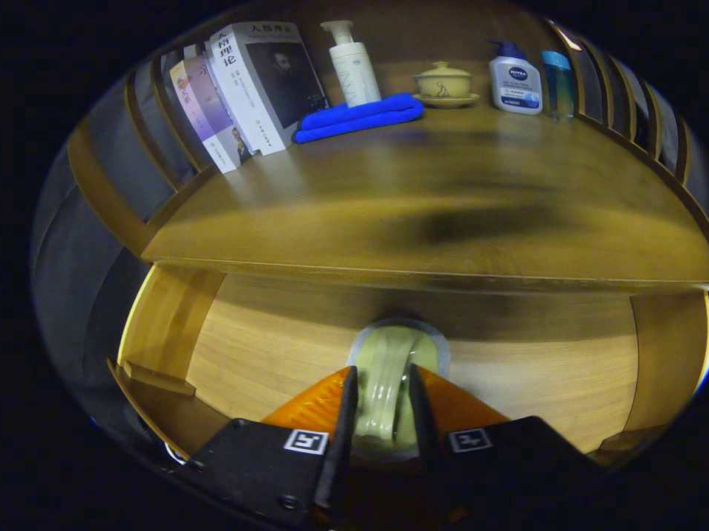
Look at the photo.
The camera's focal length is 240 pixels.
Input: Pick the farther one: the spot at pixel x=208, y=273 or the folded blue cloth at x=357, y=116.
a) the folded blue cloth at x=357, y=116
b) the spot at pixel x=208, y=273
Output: b
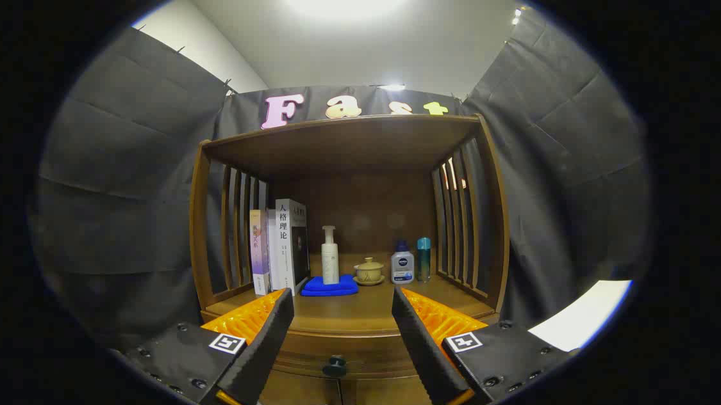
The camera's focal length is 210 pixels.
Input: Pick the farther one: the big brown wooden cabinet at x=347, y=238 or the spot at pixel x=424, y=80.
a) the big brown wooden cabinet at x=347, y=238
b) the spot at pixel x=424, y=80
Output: b
